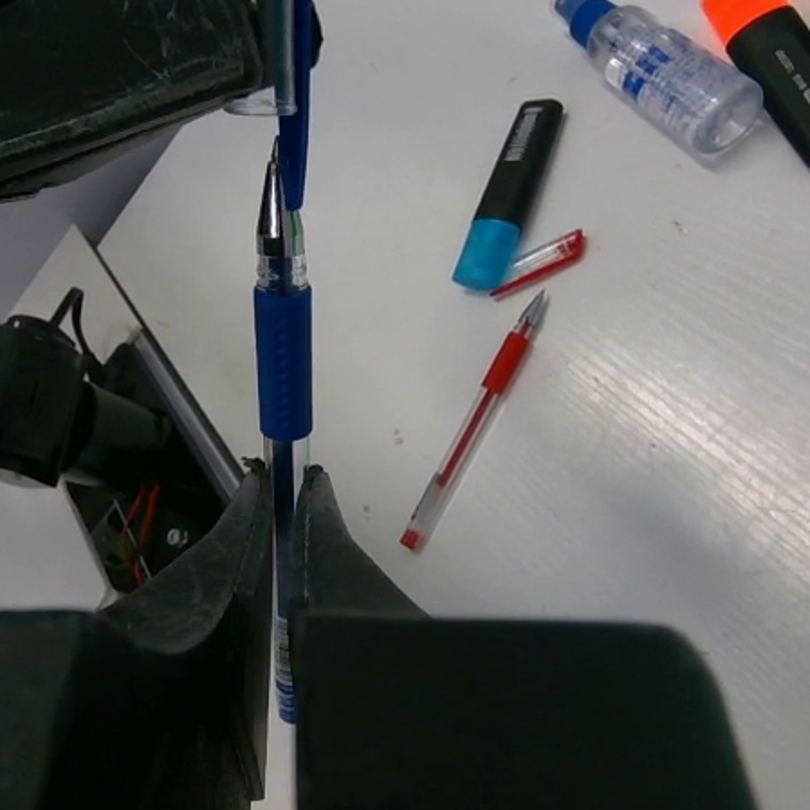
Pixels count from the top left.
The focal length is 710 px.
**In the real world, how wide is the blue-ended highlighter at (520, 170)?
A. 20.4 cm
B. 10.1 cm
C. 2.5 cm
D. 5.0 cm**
C.

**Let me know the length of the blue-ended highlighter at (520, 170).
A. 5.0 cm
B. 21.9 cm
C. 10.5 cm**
C.

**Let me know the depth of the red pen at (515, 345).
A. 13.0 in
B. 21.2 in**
A.

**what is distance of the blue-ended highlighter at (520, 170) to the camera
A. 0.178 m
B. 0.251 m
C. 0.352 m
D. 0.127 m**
C.

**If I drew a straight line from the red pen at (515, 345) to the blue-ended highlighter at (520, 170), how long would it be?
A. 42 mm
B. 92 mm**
B.

